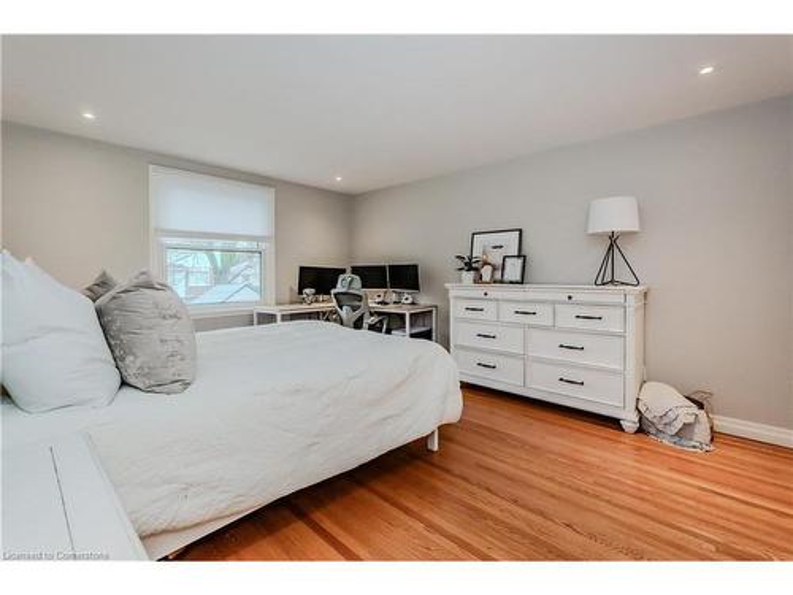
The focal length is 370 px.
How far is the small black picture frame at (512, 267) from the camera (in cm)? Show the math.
Opposite edges: (513, 255), (513, 284)
Actual size ~ 29.3 cm
Size in pixels = 284 - 255 = 29 px
Distance = focal length * actual size / size in pixels = 370 * 29.3 / 29 = 373.8 cm
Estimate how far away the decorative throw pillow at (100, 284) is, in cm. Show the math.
Opposite edges: (111, 275), (89, 298)
Actual size ~ 15.8 cm
Size in pixels = sqrt((111 - 89)**2 + (298 - 275)**2) = 32 px
Distance = focal length * actual size / size in pixels = 370 * 15.8 / 32 = 182.7 cm
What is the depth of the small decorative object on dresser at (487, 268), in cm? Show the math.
Opposite edges: (487, 254), (484, 283)
Actual size ~ 29.9 cm
Size in pixels = sqrt((487 - 484)**2 + (283 - 254)**2) = 29 px
Distance = focal length * actual size / size in pixels = 370 * 29.9 / 29 = 381.5 cm
